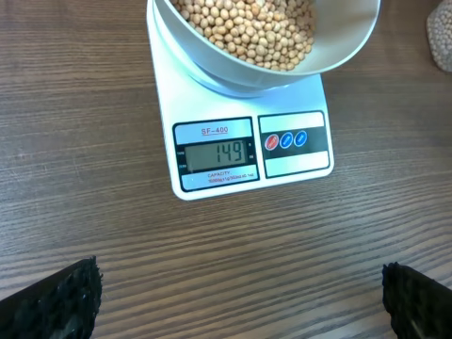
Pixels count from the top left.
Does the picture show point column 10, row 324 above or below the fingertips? below
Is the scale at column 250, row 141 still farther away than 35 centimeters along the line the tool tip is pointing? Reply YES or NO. NO
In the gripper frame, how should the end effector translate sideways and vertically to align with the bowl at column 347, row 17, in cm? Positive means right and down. +7.8, -7.5
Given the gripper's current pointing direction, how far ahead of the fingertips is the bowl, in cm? 19.8
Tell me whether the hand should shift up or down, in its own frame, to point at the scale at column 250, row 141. down
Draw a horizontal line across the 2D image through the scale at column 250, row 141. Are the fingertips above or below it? below
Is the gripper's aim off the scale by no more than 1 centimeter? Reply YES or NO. NO
